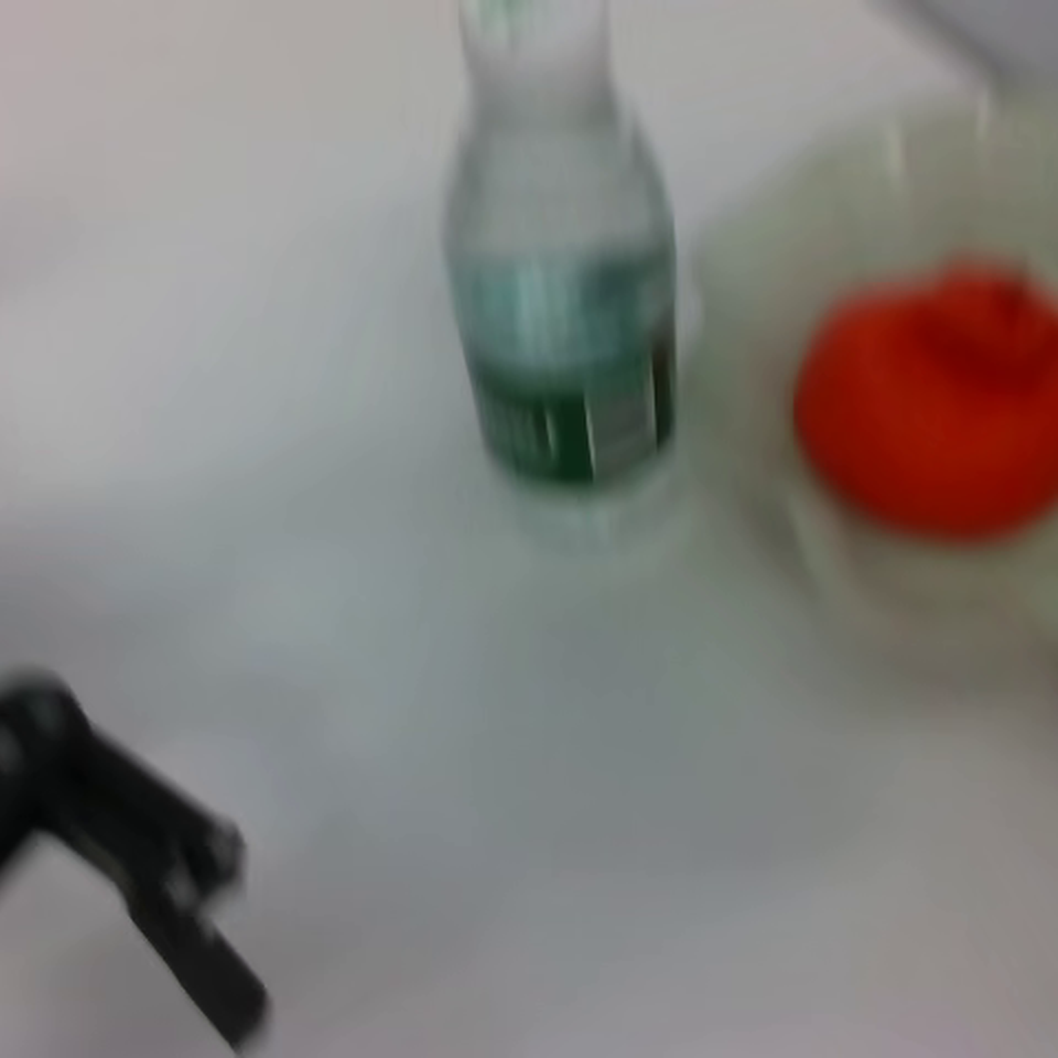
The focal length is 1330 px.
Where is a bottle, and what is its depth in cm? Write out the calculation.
Location: (560, 232)
Edge pixels: (446, 249), (673, 249)
Apparent span = 673 - 446 = 227 px
Actual span ≈ 5.7 cm
Distance = focal length · actual span / apparent span = 1330 · 5.7 / 227 = 33.4 cm
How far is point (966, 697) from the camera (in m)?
0.370
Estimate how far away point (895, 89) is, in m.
0.530
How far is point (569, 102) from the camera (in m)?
0.289
